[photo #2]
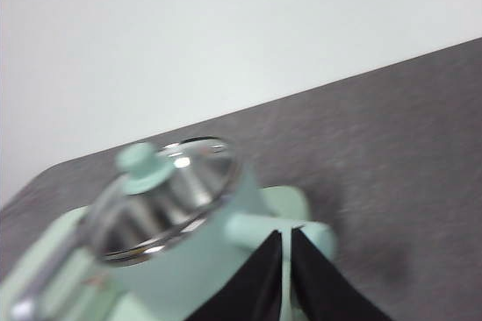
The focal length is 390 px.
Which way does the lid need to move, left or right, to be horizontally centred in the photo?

right

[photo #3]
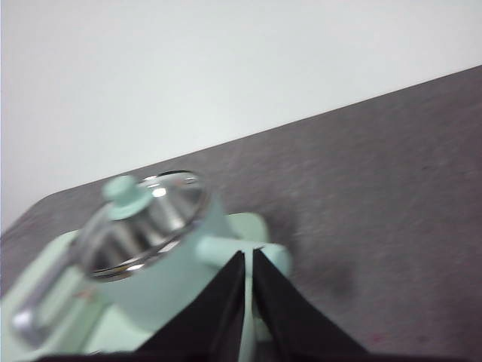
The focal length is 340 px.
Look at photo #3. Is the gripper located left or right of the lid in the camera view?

right

